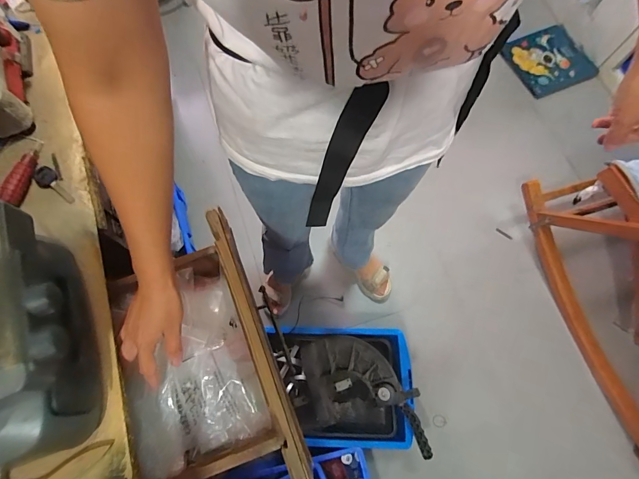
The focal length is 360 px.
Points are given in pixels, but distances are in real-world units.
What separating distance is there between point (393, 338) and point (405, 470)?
1.228 feet

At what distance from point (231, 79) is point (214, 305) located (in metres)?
0.31

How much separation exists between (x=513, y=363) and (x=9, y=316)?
1.26 meters

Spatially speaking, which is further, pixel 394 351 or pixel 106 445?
pixel 394 351

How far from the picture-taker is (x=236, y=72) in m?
0.36

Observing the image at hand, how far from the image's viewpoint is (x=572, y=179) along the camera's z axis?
4.455 ft

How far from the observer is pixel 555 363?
1159mm

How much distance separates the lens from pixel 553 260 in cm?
120.0

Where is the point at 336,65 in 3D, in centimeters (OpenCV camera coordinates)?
(0.9, -11.6, 25.3)

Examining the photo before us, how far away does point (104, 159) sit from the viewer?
0.30 m

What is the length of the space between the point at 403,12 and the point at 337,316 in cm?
101.2

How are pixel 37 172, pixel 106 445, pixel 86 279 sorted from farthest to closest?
pixel 37 172, pixel 86 279, pixel 106 445

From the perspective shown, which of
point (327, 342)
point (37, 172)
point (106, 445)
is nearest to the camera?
point (106, 445)

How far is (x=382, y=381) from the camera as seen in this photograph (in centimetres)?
91.9

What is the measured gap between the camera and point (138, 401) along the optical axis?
1.405 ft

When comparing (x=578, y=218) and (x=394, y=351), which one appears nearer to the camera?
(x=394, y=351)

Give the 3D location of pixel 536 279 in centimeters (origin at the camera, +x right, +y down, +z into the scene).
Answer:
(69.0, 13.5, 124.3)

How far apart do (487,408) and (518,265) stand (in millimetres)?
465

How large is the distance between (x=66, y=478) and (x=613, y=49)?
1983 millimetres

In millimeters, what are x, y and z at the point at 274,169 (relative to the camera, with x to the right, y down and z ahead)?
(-62, -89, 470)

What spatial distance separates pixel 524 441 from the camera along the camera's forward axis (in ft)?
3.50

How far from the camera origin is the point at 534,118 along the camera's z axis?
149.1cm
